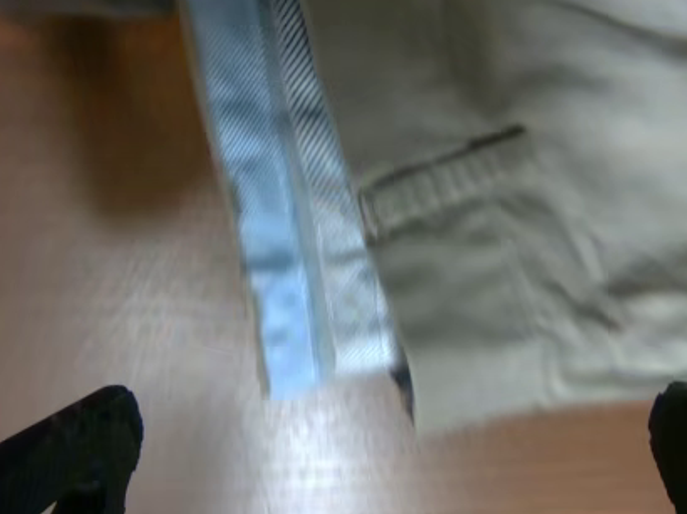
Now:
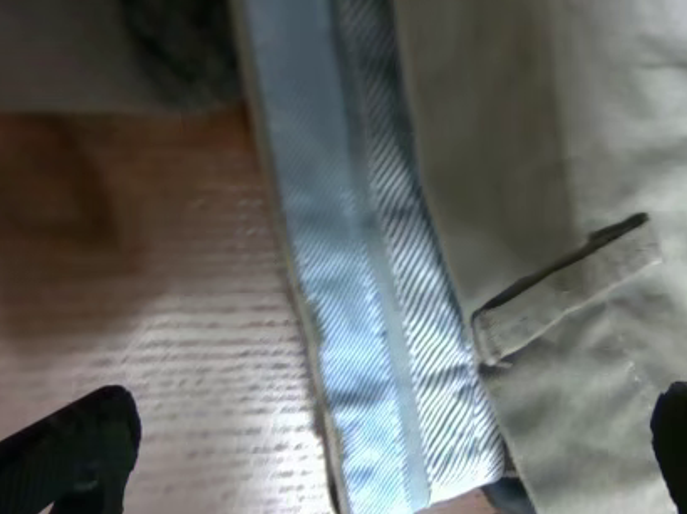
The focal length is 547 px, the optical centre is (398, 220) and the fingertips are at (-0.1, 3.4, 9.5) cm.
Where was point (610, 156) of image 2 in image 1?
[488, 74]
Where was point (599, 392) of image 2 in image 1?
[471, 270]
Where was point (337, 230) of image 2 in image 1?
[254, 119]
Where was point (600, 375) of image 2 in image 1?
[474, 256]
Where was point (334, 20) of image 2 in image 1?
out of view
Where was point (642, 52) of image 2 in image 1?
out of view
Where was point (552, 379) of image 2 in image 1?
[427, 252]
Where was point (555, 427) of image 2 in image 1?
[430, 294]
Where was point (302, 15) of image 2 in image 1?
out of view
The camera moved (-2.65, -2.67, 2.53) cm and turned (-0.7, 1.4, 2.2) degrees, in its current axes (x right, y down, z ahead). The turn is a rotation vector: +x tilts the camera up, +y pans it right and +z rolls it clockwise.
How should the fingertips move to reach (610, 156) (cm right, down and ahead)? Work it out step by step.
Match in image 1: (488, 74)
Lens distortion: small
Without the rotation = (488, 74) rotated by (0.7, -1.4, -2.2) degrees = (469, 64)
Parallax in x = 469 - 610 = -141 px
Pixels from centre = 469 - 398 = 71 px
Depth = (focal length * move right - pixels from centre * move ahead) / parallax = (547 * (-2.65) - 71 * 2.53) / (-141) = (-1449.55 - 179.63) / (-141) = -1629.18 / (-141) = 11.6 cm
Right of the camera = (x - centre x) * depth / focal length = (610 - 398) * 11.6 / 547 = 4.5 cm
Down from the camera = (y - centre y) * depth / focal length = (156 - 220) * 11.6 / 547 = -1.4 cm
Offset = (right, down, depth) - fingertips = (4.5, -1.4, 11.6) - (-0.1, 3.4, 9.5) = (4.6, -4.8, 2.1) cm
Is that point where the fingertips would close? no
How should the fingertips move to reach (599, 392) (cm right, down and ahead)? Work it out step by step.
Match in image 1: (471, 270)
Lens distortion: small
Without the rotation = (471, 270) rotated by (0.7, -1.4, -2.2) degrees = (459, 261)
Parallax in x = 459 - 599 = -140 px
Pixels from centre = 459 - 398 = 61 px
Depth = (focal length * move right - pixels from centre * move ahead) / parallax = (547 * (-2.65) - 61 * 2.53) / (-140) = (-1449.55 - 154.33) / (-140) = -1603.88 / (-140) = 11.5 cm
Right of the camera = (x - centre x) * depth / focal length = (599 - 398) * 11.5 / 547 = 4.2 cm
Down from the camera = (y - centre y) * depth / focal length = (392 - 220) * 11.5 / 547 = 3.6 cm
Offset = (right, down, depth) - fingertips = (4.2, 3.6, 11.5) - (-0.1, 3.4, 9.5) = (4.3, 0.2, 2.0) cm
Is that point where the fingertips would close? no
